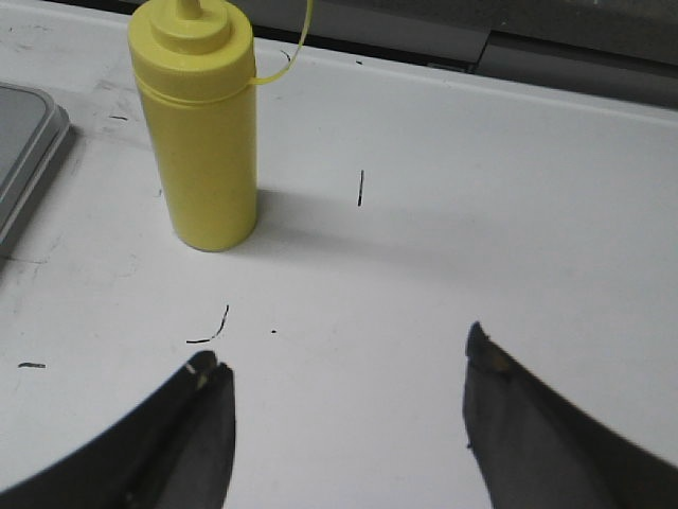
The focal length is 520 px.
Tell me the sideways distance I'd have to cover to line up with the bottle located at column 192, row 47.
72 millimetres left
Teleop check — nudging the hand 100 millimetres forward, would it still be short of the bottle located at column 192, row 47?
yes
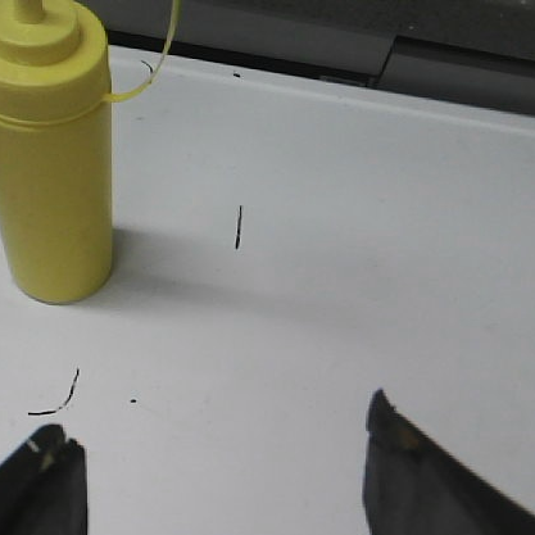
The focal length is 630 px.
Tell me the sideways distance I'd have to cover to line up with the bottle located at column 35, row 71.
72 millimetres left
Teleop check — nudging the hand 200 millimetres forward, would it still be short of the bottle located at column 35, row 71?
no
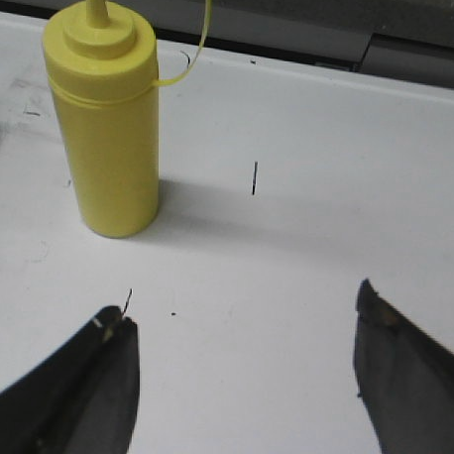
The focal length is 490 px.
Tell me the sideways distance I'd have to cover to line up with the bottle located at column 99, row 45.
73 millimetres left
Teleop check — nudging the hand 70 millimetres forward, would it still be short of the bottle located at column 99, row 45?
yes
